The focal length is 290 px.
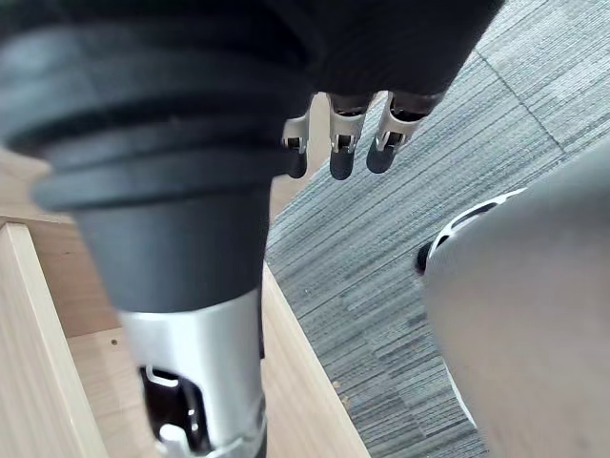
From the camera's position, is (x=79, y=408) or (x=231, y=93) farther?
(x=79, y=408)

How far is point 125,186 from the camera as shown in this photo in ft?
0.133

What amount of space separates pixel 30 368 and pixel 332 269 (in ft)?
1.591

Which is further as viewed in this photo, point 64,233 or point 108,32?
point 64,233

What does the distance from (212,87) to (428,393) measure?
63.1 centimetres

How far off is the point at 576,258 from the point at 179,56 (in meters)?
0.153

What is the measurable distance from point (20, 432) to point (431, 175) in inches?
26.38

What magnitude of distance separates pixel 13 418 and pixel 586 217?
0.444m

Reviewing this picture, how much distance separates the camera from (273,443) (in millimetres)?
568

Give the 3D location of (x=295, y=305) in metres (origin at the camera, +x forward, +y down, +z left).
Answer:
(0.644, 0.147, 0.004)

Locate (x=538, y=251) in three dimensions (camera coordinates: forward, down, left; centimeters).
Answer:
(12.9, 0.5, -11.0)

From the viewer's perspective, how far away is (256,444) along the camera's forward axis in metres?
0.062

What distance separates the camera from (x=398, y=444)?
54.3 cm

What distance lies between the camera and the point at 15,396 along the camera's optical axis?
25.7 centimetres

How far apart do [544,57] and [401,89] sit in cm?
64.4

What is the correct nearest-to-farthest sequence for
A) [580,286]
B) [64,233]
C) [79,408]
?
[580,286] < [79,408] < [64,233]

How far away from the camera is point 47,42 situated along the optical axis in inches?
1.35

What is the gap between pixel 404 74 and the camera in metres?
0.066

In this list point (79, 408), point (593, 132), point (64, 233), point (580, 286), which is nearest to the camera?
point (580, 286)

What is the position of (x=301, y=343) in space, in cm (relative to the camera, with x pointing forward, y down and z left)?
(60.3, 21.8, -0.9)

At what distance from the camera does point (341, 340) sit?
0.599 m

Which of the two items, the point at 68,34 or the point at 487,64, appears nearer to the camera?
the point at 68,34

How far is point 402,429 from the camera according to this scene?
1.778 feet
